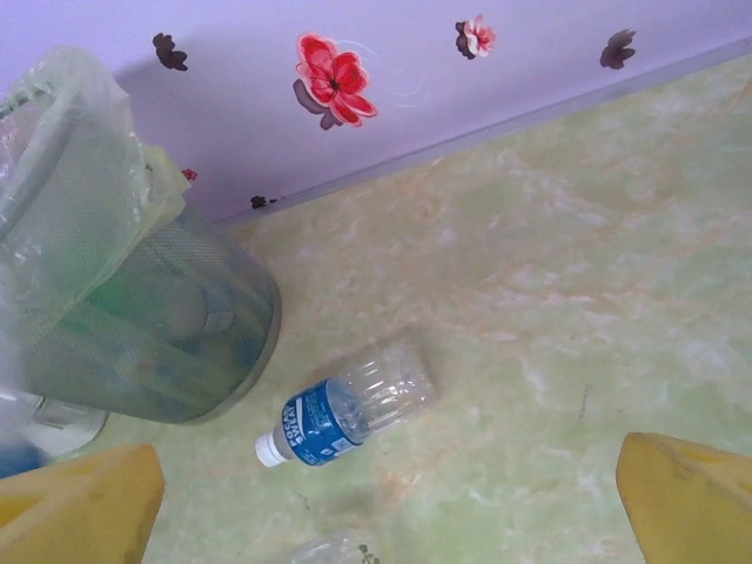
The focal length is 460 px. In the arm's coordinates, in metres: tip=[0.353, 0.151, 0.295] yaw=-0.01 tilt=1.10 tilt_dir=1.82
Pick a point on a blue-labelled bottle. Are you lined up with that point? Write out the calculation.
Blue-labelled bottle: at (341, 417)
Where the gripper would land if lowered vertically: (582, 548)
Offset right in the picture ≈ -0.152 m
Offset up in the picture ≈ 0.095 m
Picture right, in the arm's axes = (cos(yaw), sin(yaw)) = (cos(-0.01), sin(-0.01)) = (1.000, -0.010)
Picture up, in the arm's axes = (-sin(yaw), cos(yaw)) = (0.010, 1.000)
Move = offset right × picture right + offset up × picture up = -0.152 × (1.000, -0.010) + 0.095 × (0.010, 1.000) = (-0.151, 0.097) m
Goal = tip + move = (0.353, 0.151) + (-0.151, 0.097) = (0.202, 0.248) m
Length of the move = √((-0.151)² + 0.097²) = 0.179 m
Lined up (within 0.02 m)? 0.179 ≥ 0.02, so no
